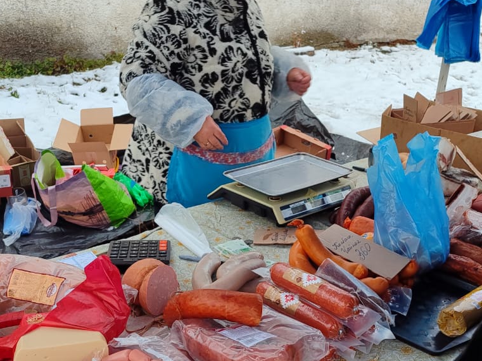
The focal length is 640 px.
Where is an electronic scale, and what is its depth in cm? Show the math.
Location: (287, 186)
Endpoints: (208, 196), (352, 182)
Size in pixels = √((352 - 208)² + (196 - 182)²) = 145 px
True size ≈ 36.1 cm
Depth = focal length × true size / size in pixels = 640 × 36.1 / 145 = 159.3 cm
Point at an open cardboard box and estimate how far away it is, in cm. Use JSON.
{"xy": [472, 145], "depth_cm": 189.2}
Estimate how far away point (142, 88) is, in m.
1.594
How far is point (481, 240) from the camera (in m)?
1.300
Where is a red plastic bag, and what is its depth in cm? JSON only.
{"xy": [74, 310], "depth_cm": 95.8}
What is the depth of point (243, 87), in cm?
177.6
